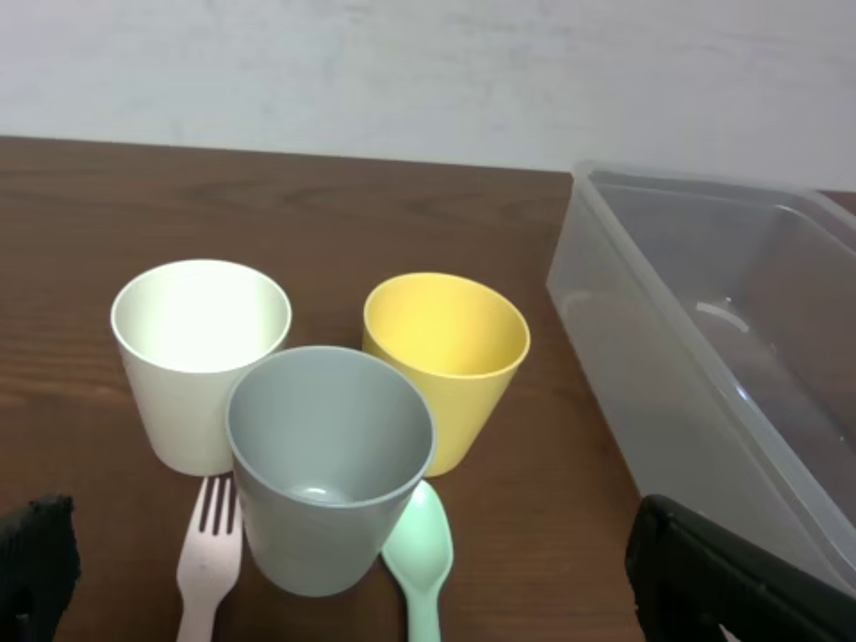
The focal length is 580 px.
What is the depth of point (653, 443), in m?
0.294
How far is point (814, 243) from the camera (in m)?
0.388
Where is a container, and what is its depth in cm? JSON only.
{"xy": [730, 288], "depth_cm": 44.9}
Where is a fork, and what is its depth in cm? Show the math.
Position in the image: (211, 546)
Edges: (183, 553), (240, 566)
Span in pixels = √((240 - 183)² + (566 - 553)²) = 58 px
True span ≈ 2.5 cm
Distance = focal length × true span / span in pixels = 580 × 2.5 / 58 = 25.0 cm
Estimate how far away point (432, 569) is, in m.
0.249
